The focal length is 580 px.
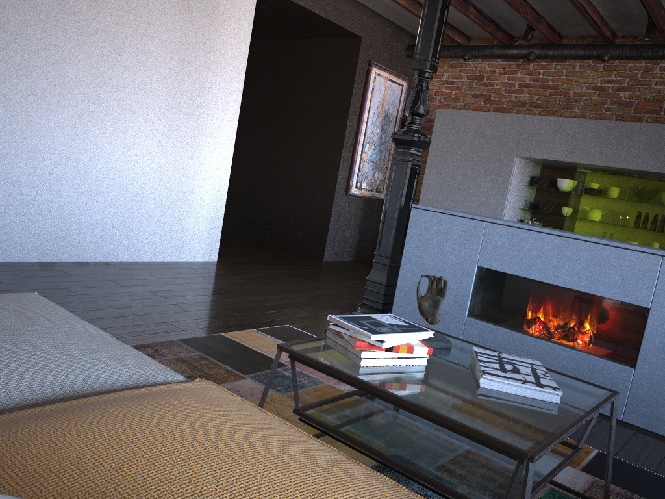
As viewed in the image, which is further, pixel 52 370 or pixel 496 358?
pixel 496 358

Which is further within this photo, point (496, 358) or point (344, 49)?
point (344, 49)

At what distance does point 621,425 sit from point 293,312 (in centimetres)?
199

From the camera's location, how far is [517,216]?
5786 mm

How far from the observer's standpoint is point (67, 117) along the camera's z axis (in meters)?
3.90

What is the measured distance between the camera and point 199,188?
16.0ft

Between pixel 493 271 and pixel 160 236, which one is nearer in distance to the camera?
pixel 493 271

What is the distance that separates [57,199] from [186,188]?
1.06 metres

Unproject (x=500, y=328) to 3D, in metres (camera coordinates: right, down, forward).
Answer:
(0.91, 0.41, 3.13)

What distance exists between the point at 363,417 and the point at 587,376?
1.57m

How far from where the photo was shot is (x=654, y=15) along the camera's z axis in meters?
4.55

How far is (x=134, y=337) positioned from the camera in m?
2.75

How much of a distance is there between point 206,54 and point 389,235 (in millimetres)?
2198

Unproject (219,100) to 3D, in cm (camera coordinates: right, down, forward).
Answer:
(-95, -128, 483)

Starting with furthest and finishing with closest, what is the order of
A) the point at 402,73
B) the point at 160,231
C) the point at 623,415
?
the point at 402,73 > the point at 160,231 > the point at 623,415

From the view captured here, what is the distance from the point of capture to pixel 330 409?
180 centimetres

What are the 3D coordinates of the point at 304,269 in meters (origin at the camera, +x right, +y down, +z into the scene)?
(-0.27, 0.16, 5.60)

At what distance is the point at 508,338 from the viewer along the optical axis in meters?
3.10

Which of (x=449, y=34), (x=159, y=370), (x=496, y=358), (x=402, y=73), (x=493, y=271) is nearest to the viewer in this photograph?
(x=159, y=370)

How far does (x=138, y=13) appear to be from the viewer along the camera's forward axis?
412 centimetres

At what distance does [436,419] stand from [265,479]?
54 centimetres

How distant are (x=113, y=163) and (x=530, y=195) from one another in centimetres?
403

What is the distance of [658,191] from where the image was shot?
196 inches
